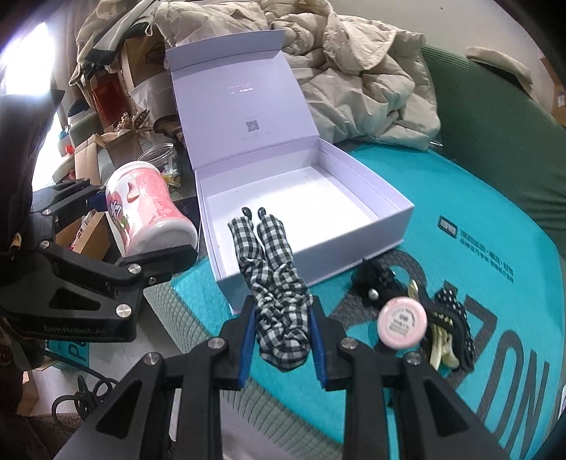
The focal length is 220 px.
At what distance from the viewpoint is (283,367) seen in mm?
89

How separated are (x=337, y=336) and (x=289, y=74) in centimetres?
43.8

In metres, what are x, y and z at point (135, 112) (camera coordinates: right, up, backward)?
(-0.379, 0.346, -0.392)

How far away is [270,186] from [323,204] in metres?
0.10

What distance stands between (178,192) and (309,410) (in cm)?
39.3

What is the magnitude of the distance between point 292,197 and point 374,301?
0.19m

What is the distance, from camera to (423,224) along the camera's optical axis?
28.3cm

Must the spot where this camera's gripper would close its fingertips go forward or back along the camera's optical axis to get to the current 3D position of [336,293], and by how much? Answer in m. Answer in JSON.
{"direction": "forward", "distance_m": 0.094}

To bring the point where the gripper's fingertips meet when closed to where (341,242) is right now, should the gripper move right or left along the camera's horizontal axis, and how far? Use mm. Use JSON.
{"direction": "right", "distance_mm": 55}

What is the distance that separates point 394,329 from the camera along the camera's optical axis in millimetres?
169

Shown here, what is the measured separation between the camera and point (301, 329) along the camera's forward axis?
3.77 inches

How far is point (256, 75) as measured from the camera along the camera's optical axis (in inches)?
12.16

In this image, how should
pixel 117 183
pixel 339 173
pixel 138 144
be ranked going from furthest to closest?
pixel 138 144, pixel 339 173, pixel 117 183

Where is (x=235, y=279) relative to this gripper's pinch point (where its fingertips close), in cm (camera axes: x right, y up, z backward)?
(-3.9, 0.9, -4.7)

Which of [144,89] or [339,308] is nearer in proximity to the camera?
[339,308]

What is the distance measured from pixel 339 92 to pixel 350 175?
0.704 feet

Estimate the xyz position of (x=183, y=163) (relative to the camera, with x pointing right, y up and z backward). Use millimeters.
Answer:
(-224, 187, -437)

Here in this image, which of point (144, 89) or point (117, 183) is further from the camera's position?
point (144, 89)

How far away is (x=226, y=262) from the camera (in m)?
0.25

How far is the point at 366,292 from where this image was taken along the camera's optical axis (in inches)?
8.72

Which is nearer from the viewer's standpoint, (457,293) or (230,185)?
(457,293)

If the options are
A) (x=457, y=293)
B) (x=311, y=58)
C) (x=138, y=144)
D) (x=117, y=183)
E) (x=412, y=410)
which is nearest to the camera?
(x=412, y=410)

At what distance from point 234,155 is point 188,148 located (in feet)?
0.26

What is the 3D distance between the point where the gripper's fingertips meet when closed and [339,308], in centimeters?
10.6

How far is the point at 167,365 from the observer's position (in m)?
0.07

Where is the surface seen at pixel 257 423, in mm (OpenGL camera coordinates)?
(-26, -192, -177)

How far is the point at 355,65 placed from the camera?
0.31 m
